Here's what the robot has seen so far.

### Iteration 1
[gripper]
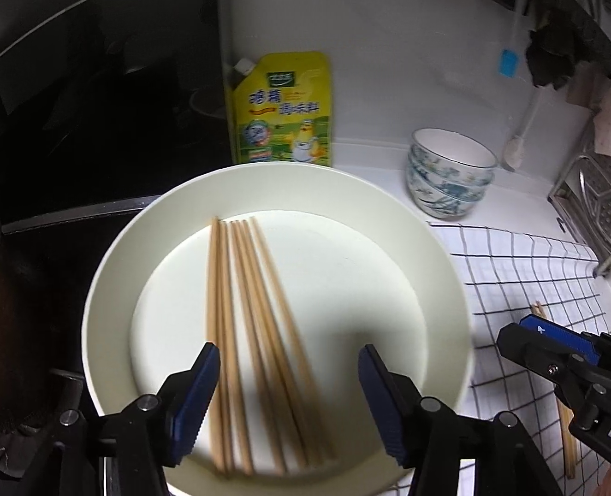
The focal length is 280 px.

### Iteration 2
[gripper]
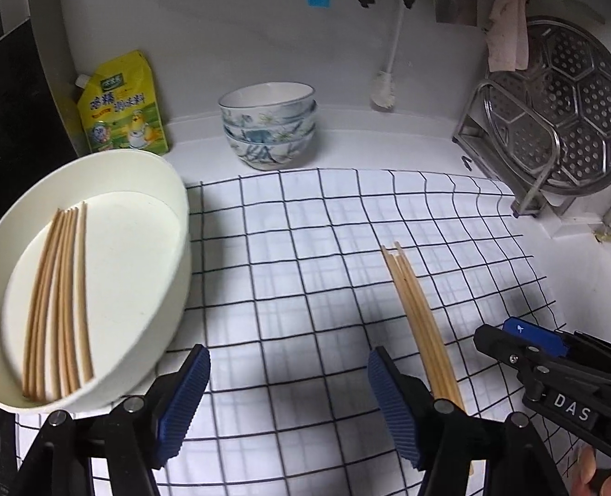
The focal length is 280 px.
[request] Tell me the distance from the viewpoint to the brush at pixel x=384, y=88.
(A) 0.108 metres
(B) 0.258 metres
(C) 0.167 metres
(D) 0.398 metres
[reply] (D)

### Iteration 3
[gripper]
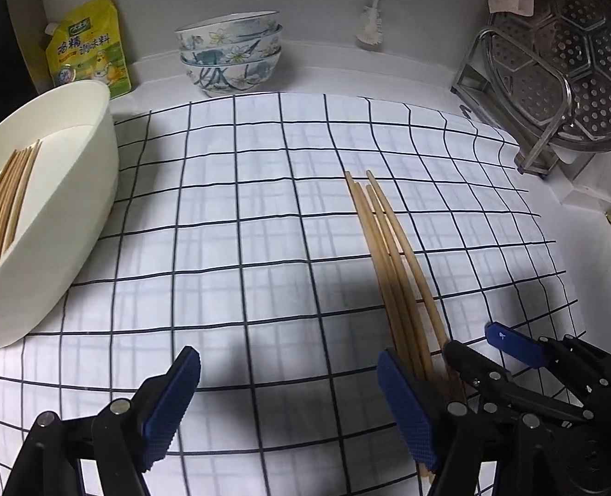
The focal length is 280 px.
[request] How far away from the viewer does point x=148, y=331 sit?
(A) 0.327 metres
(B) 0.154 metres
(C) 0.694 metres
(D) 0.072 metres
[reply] (B)
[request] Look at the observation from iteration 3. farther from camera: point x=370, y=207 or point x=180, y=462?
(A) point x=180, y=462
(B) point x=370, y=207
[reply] (B)
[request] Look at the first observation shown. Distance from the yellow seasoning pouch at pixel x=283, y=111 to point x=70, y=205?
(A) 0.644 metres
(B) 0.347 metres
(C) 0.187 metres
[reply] (B)
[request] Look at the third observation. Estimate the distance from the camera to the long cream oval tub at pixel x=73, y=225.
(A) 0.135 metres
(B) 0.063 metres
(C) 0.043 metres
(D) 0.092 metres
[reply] (A)
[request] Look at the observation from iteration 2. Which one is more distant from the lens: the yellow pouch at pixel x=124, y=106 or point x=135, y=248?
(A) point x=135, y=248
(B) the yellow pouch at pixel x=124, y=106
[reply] (B)
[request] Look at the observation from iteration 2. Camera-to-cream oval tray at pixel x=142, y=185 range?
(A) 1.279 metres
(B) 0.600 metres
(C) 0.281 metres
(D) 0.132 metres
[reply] (C)
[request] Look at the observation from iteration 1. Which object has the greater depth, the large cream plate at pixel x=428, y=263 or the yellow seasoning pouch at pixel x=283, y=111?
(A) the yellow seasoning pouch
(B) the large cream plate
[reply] (A)
